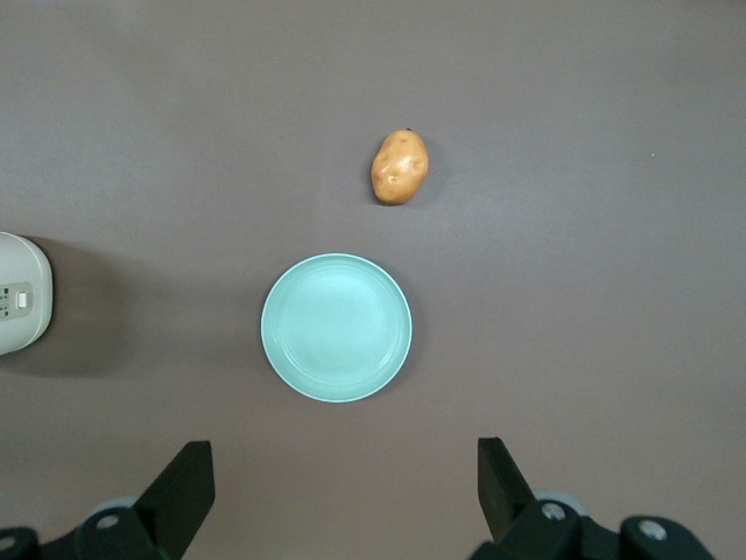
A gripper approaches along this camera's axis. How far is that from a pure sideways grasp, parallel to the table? 85°.
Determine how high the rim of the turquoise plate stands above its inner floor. 1.4 centimetres.
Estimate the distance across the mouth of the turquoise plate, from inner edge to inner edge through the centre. 18.5 centimetres.
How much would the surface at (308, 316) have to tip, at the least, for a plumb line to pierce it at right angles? 2°.
